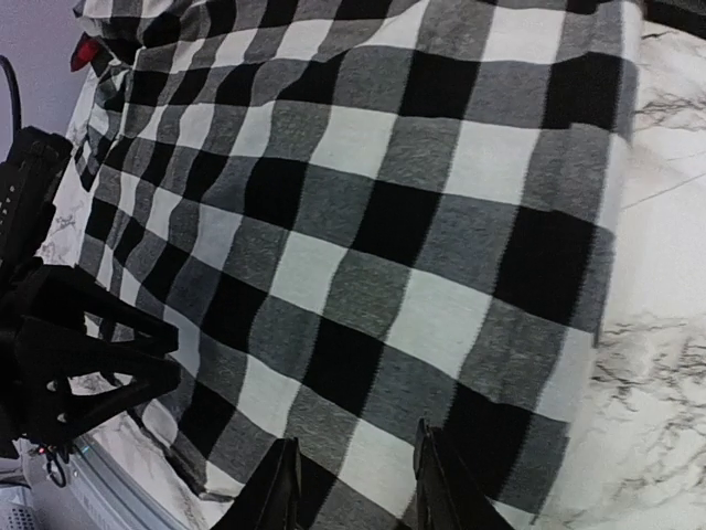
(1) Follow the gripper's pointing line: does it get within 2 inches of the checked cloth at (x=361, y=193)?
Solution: yes
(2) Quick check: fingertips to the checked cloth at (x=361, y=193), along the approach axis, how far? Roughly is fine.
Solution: 5 inches
